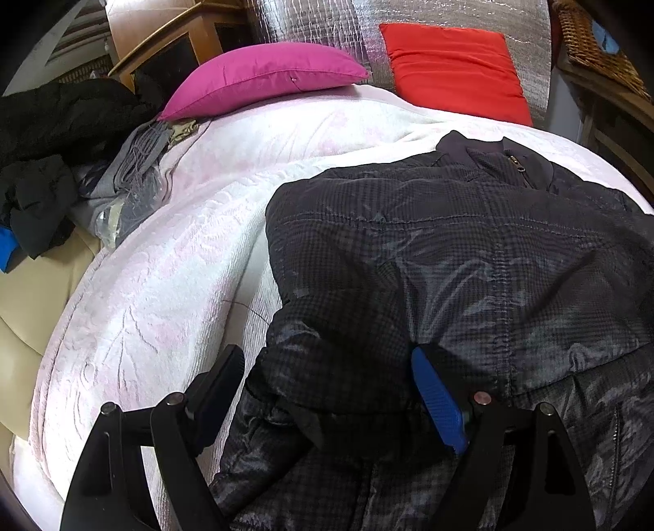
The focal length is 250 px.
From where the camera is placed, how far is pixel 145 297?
0.21m

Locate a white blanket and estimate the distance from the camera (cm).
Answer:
[163,286], 21.3 cm

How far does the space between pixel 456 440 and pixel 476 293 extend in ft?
0.27

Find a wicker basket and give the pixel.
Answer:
[582, 39]

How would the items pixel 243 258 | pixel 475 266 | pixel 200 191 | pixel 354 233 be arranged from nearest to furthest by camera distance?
pixel 475 266
pixel 354 233
pixel 243 258
pixel 200 191

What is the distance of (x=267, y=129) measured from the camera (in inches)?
14.23

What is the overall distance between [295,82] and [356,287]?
38.7 cm

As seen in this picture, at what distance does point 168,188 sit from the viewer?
15.99 inches

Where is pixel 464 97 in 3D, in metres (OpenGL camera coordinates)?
(0.343, 0.451, -0.423)

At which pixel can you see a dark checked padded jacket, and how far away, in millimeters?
[449,253], 132 millimeters

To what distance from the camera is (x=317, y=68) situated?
0.948 ft

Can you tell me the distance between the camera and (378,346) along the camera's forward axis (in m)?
0.11

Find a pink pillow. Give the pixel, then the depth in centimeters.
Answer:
(261, 77), 30.5 centimeters

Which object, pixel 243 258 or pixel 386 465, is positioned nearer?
pixel 386 465

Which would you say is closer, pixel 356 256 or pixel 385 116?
pixel 356 256

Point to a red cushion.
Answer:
(454, 69)

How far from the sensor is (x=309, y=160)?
13.43 inches

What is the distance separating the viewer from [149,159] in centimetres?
35.5

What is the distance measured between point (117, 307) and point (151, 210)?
0.24 m

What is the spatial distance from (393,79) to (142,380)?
2.606 feet

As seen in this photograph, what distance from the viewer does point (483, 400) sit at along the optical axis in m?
0.07

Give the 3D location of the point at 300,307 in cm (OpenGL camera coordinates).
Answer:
(-1.2, -1.3, -11.6)
